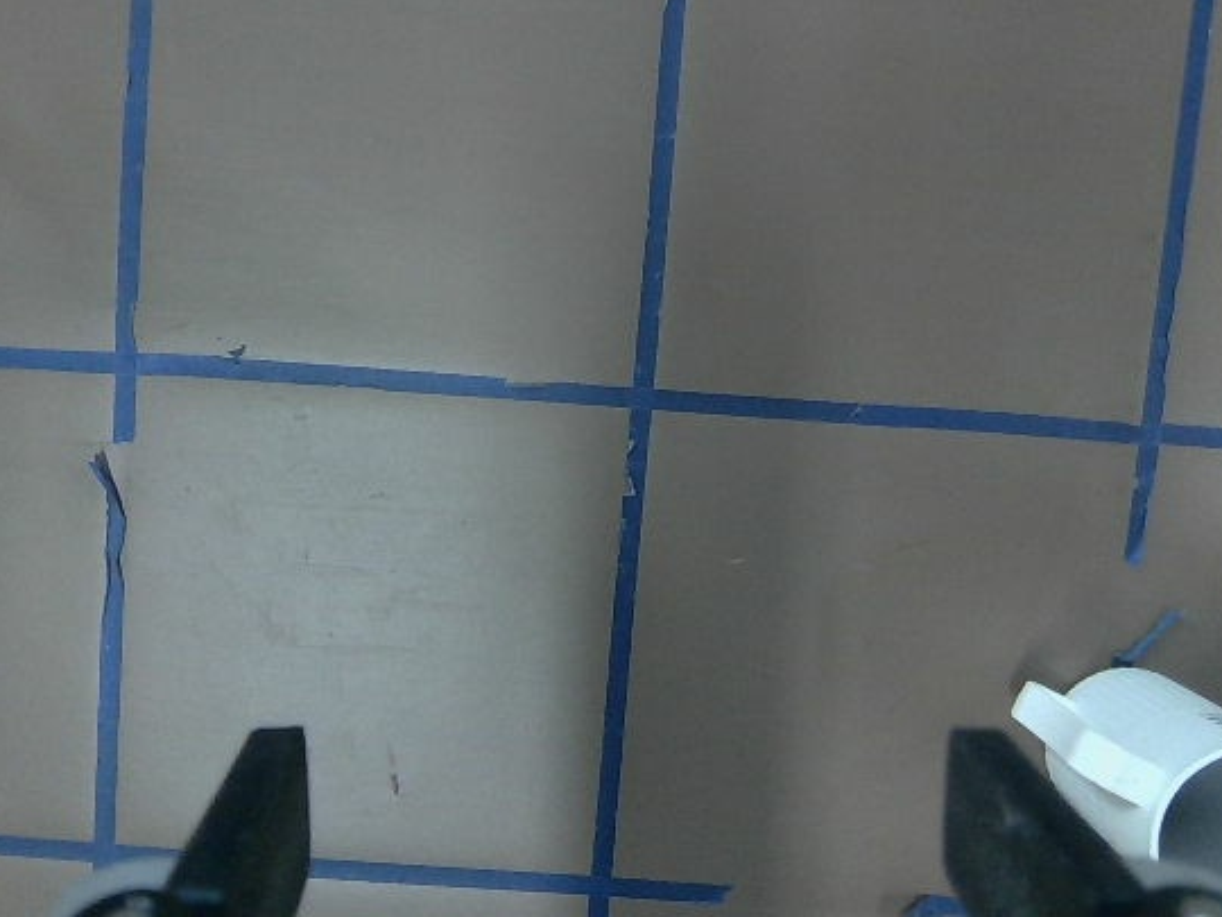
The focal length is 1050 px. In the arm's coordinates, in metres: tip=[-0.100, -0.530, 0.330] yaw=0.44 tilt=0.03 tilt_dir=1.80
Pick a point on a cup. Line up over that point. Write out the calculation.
Cup: pixel (1148, 757)
Where the gripper would land: (560, 449)
Gap right in the picture: about 0.237 m
Gap up in the picture: about -0.119 m
Picture right, in the arm's axes = (cos(yaw), sin(yaw)) = (cos(0.44), sin(0.44)) = (0.905, 0.426)
Picture up, in the arm's axes = (-sin(yaw), cos(yaw)) = (-0.426, 0.905)
Move = gap right * picture right + gap up * picture up = 0.237 * (0.905, 0.426) + (-0.119) * (-0.426, 0.905) = (0.265, -0.007) m
Target = tip + move = (-0.100, -0.530) + (0.265, -0.007) = (0.165, -0.537) m
Distance to move = sqrt(0.265^2 + (-0.007)^2) = 0.265 m
Lined up to begin with (within 0.02 m)? 0.265 >= 0.02, so no
